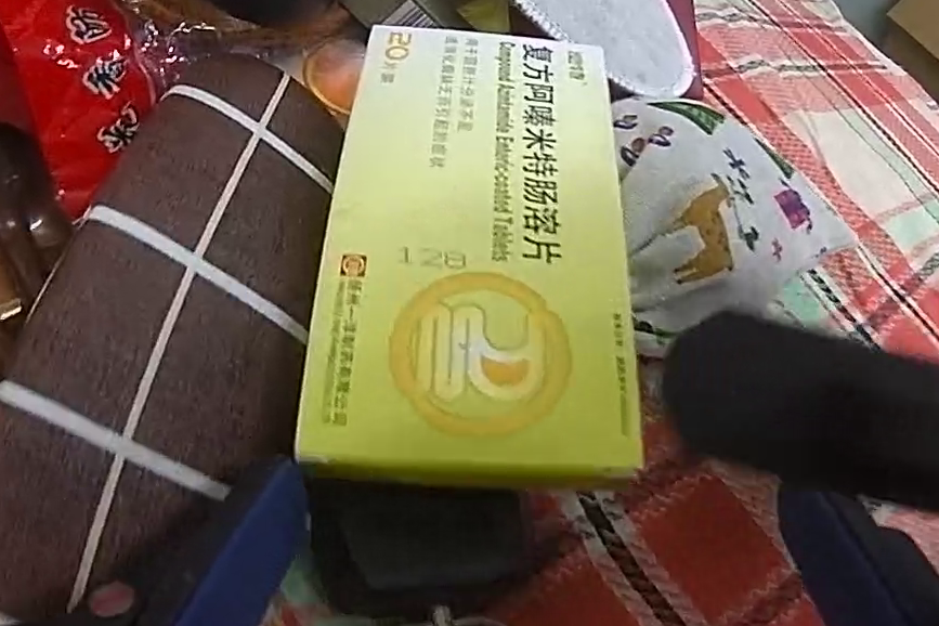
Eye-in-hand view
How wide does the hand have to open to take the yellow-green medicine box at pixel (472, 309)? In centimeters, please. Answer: 6.4cm.
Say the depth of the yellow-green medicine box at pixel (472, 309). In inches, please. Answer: 5.2in.
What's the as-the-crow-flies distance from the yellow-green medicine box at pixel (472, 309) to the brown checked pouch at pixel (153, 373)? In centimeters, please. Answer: 6.4cm.
